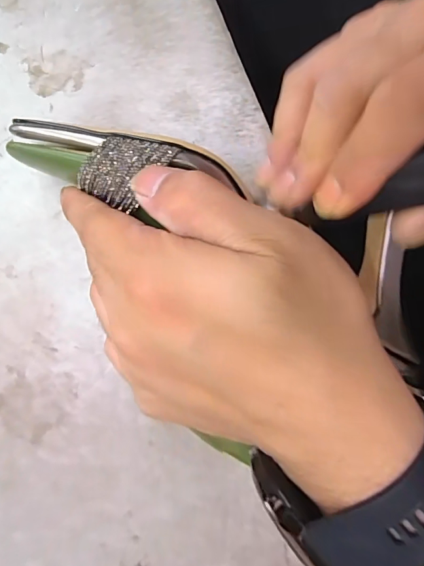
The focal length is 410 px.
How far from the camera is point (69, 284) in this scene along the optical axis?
0.246m

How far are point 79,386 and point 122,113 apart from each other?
0.164m

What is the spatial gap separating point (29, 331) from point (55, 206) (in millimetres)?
73

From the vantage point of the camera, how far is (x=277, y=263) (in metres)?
0.139

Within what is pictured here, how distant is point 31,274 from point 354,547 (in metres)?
0.190

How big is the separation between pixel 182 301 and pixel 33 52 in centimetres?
21.7

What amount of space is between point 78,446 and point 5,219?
132mm

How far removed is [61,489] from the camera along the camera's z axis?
0.809ft

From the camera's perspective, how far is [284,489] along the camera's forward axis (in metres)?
0.184

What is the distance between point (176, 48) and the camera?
0.244 metres

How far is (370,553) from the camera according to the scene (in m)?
0.159

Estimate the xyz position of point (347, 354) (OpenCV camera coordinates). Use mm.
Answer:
(43, 19, 150)

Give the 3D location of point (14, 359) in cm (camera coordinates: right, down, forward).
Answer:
(-11.3, 3.8, 24.2)

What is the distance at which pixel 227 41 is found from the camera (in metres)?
0.252

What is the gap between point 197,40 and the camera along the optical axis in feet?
0.806

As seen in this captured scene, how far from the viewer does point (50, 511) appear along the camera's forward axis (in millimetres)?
246

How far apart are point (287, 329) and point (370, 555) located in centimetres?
7.3

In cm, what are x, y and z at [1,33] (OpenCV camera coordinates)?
(-14.6, -17.0, 23.2)
